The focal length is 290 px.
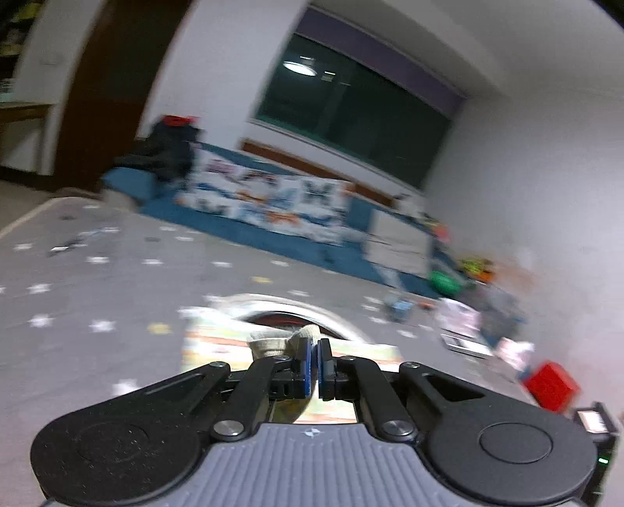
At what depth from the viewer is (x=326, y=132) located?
266.2 cm

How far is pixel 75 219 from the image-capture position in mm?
428

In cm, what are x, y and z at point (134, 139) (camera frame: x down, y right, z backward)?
(-101.6, -135.4, -171.4)

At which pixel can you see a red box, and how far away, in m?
(550, 384), 1.088 m

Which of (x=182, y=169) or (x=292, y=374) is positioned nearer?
(x=292, y=374)

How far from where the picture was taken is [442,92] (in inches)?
101.64

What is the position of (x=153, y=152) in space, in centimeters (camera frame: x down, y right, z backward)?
(-66.2, -87.0, -130.3)

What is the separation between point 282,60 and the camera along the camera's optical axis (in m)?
2.207

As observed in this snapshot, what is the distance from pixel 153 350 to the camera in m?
0.294

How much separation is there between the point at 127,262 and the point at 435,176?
3.280 metres

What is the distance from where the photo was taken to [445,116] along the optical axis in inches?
108.16

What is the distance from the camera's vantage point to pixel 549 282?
1.537 meters

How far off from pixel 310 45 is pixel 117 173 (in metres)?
2.220

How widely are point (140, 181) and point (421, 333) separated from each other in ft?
4.429

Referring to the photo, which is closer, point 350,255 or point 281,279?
point 281,279

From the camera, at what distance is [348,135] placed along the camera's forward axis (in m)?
2.723

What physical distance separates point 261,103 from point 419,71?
5.699 feet

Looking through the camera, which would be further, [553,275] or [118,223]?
[553,275]
